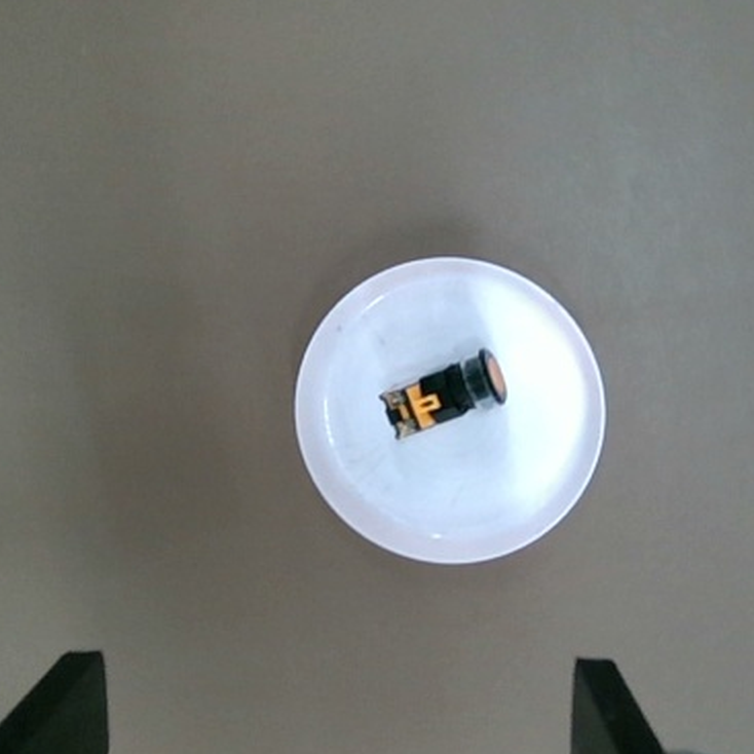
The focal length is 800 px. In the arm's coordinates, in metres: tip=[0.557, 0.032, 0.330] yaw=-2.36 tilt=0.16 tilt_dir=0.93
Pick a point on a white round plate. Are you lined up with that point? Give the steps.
White round plate: at (479, 485)
Spot straight below the gripper: (460, 418)
Offset right in the picture ≈ 0.010 m
Offset up in the picture ≈ -0.048 m
Picture right, in the arm's axes = (cos(yaw), sin(yaw)) = (cos(-2.36), sin(-2.36)) = (-0.710, -0.704)
Picture up, in the arm's axes = (-sin(yaw), cos(yaw)) = (0.704, -0.710)
Move = offset right × picture right + offset up × picture up = 0.010 × (-0.710, -0.704) + (-0.048) × (0.704, -0.710) = (-0.041, 0.027) m
Goal = tip + move = (0.557, 0.032) + (-0.041, 0.027) = (0.516, 0.059) m
Distance to move = √((-0.041)² + 0.027²) = 0.049 m
Lined up (within 0.02 m)? 0.049 ≥ 0.02, so no
